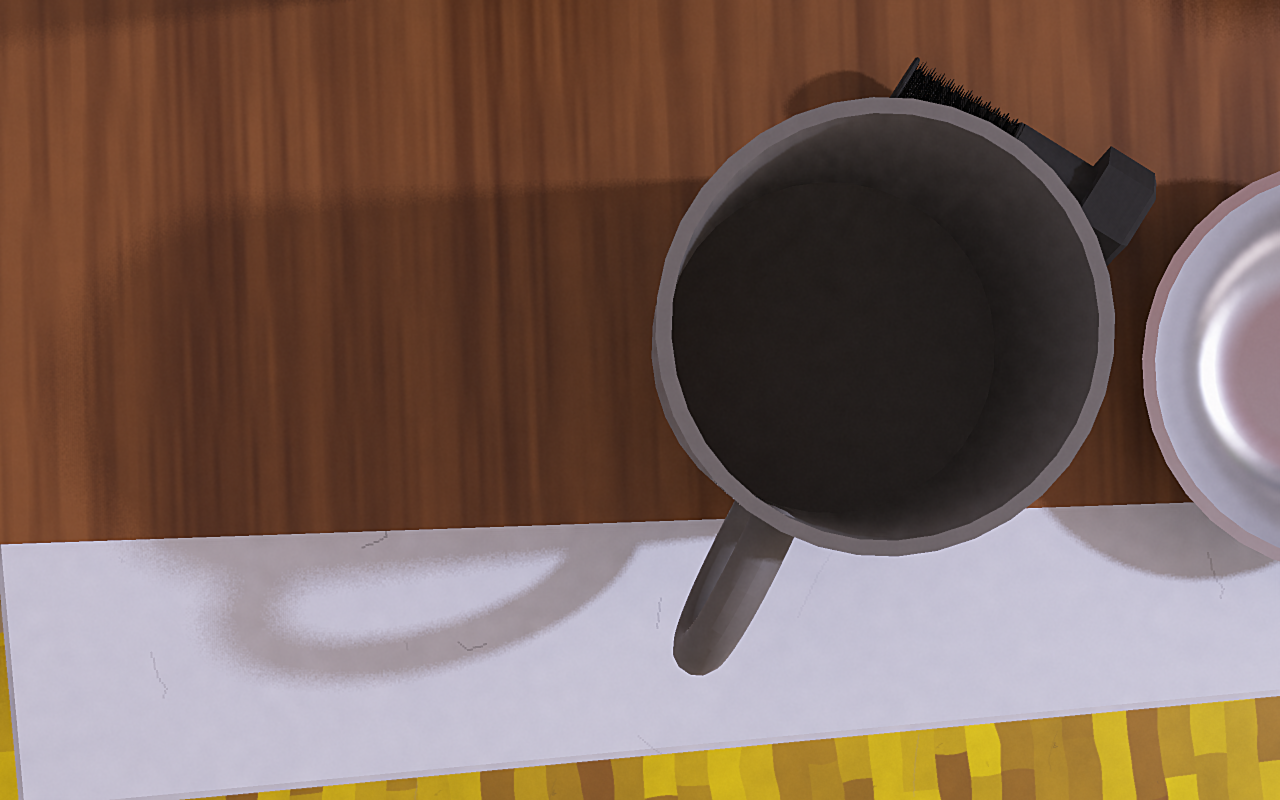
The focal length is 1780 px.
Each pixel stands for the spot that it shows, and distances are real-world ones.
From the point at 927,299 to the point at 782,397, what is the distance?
0.043 metres

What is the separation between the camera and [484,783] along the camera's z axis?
120.9 centimetres

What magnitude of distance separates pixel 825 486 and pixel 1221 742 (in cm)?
87.9

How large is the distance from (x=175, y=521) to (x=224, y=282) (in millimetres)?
60

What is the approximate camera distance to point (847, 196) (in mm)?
432

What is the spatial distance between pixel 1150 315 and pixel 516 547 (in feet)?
0.527

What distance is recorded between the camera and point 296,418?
43.6 centimetres

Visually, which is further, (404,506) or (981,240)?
(404,506)

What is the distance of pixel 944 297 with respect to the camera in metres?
0.432

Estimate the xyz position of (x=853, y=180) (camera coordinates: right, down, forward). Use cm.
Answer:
(5.1, -5.3, 42.7)

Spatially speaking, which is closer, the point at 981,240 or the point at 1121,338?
the point at 981,240

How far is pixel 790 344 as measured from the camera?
0.432 meters

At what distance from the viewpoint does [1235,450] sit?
0.431 m

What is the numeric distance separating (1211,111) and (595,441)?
0.172 m

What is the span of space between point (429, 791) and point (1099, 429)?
2.802 ft

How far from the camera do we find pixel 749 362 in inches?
17.01

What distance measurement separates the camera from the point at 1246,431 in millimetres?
432

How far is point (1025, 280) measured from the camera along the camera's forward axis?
1.272 ft

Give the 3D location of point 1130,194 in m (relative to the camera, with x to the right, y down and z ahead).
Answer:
(0.114, -0.048, 0.412)

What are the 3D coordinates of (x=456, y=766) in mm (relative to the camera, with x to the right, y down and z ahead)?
(-45, 90, 435)
